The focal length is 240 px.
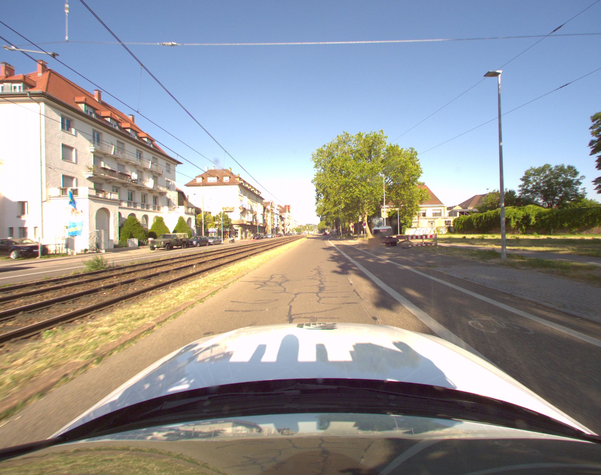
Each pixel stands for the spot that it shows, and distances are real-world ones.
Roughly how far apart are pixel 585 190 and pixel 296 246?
178ft

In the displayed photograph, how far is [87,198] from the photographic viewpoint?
87.8 ft

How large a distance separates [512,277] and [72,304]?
12.4 meters

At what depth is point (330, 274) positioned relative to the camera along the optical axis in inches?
350

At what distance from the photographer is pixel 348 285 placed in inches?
272

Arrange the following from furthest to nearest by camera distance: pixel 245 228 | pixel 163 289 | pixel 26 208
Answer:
pixel 245 228, pixel 26 208, pixel 163 289

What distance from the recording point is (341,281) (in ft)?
25.1

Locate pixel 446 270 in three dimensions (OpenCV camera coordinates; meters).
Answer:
(5.95, 1.30, 9.61)

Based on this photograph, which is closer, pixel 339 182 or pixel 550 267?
pixel 550 267

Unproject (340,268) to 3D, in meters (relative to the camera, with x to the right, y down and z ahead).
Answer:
(1.71, 1.28, 10.12)

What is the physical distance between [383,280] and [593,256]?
408 inches

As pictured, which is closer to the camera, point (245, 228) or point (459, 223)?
point (459, 223)

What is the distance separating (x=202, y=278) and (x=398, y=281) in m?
6.33

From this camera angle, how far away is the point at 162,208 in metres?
45.4

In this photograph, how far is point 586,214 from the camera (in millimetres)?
30576

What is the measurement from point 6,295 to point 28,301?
1.81m

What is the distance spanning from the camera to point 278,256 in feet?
50.1

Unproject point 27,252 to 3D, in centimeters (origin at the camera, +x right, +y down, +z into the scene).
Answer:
(-2131, 117, 2043)

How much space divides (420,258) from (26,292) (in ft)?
49.4

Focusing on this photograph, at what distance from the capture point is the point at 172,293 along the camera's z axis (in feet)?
20.7

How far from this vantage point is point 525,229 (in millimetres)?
37919

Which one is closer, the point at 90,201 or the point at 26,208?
the point at 90,201

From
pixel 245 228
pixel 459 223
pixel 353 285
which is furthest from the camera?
pixel 245 228
